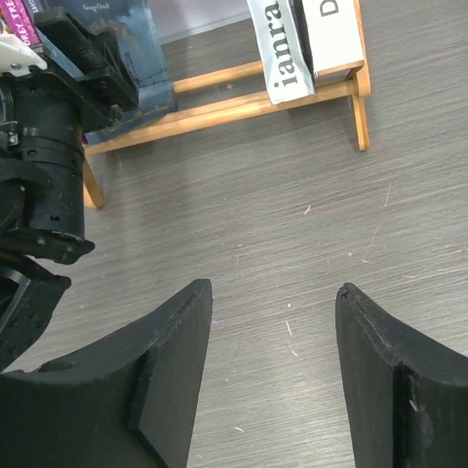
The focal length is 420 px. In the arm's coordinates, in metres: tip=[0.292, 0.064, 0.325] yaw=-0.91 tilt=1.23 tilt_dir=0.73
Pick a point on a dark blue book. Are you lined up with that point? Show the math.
Dark blue book: at (122, 19)
Where the gripper would land if lowered straight down: (330, 358)
Error right in the image ≈ -0.201 m
Error up in the image ≈ 0.350 m
Image right, in the arm's axes = (cos(yaw), sin(yaw)) = (cos(-0.91), sin(-0.91)) = (0.614, -0.790)
Image up, in the arm's axes = (-sin(yaw), cos(yaw)) = (0.790, 0.614)
Move = error right × image right + error up × image up = -0.201 × (0.614, -0.790) + 0.350 × (0.790, 0.614) = (0.153, 0.374) m
Goal = tip + move = (0.292, 0.064) + (0.153, 0.374) = (0.445, 0.438) m
Length of the move = √(0.153² + 0.374²) = 0.404 m
Lined up (within 0.02 m)? 0.404 ≥ 0.02, so no
